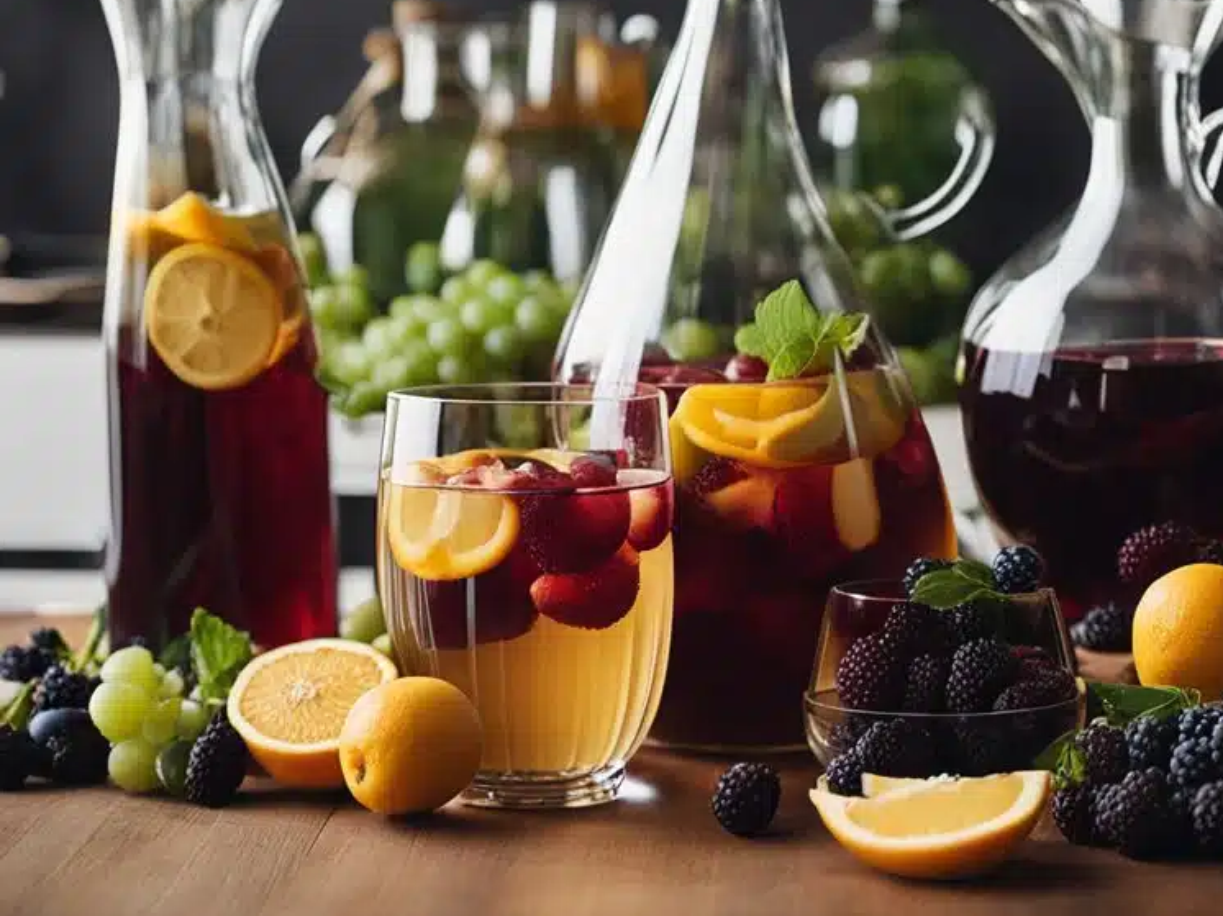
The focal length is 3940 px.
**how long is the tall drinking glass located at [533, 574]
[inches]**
Best guess, 5.0 inches.

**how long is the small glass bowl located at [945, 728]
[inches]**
Best guess, 3.1 inches.

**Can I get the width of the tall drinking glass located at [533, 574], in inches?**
That'd be about 3.4 inches.

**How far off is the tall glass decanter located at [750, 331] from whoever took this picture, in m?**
Roughly 1.240 metres.

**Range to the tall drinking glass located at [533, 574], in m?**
The tall drinking glass located at [533, 574] sits about 1.164 metres away.

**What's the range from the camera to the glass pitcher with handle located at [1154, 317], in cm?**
136.5 centimetres or so.

